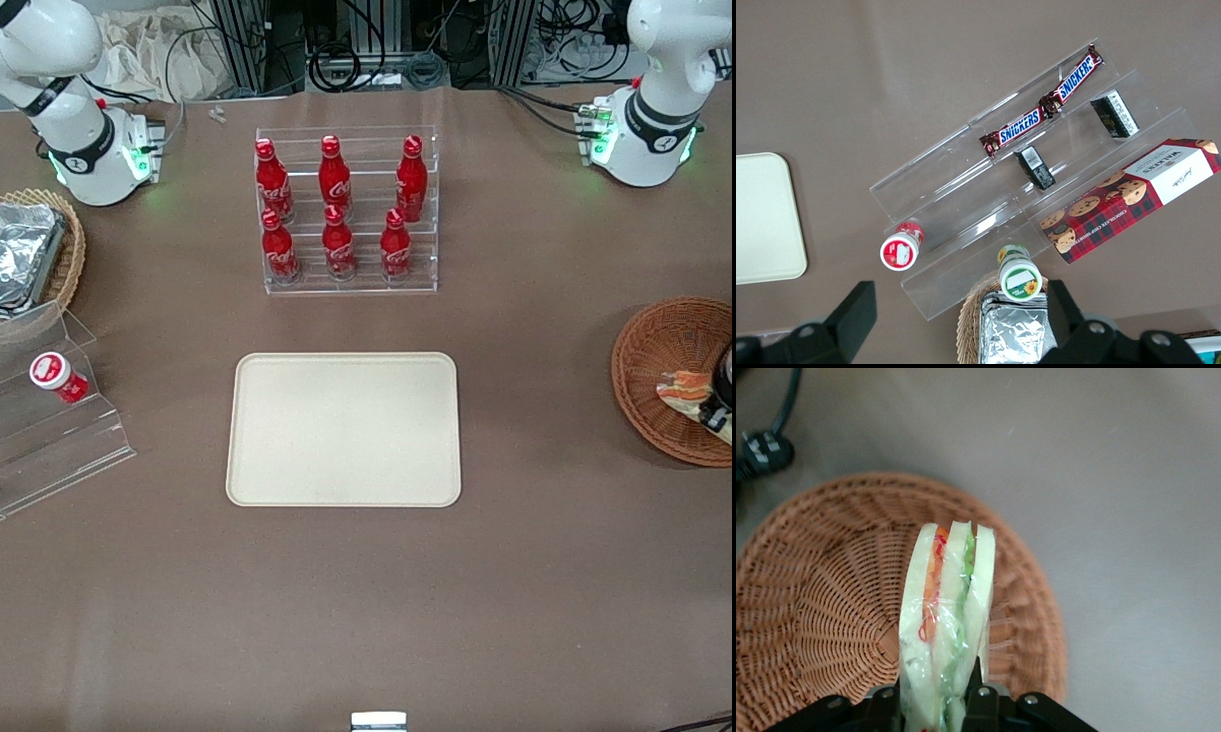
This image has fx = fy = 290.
Input: How far into the scene is the sandwich located at column 947, row 619, counting from the camera in centimetres? Return JSON.
Output: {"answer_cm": 12.8}
Input: How far off is the spot at column 916, row 459 from whoever took this picture in centimetres? Return JSON.
Output: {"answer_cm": 27.9}
Input: How far does the spot at column 1082, row 669 lie from the point of view of this shot in centimetres? Return JSON.
Output: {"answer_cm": 26.8}
Input: How far does the camera sit from the spot at column 1074, row 506 in centimetres? Return JSON.
Output: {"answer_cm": 26.5}
